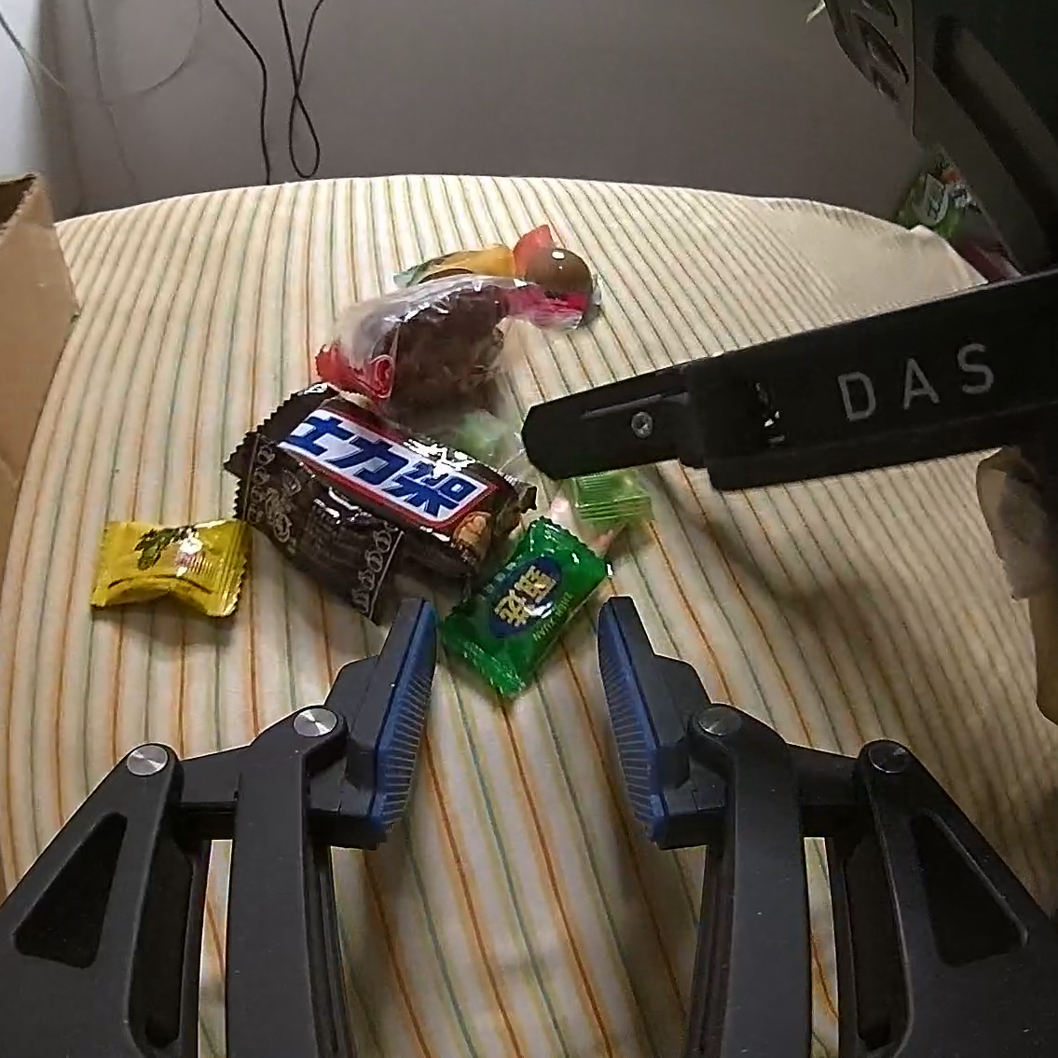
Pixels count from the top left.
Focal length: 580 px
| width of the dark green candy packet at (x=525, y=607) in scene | 2.2 centimetres |
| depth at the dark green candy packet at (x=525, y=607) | 13.6 centimetres |
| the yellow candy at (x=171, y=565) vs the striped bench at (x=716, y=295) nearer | The yellow candy |
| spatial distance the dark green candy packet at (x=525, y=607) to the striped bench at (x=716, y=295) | 18.5 centimetres |
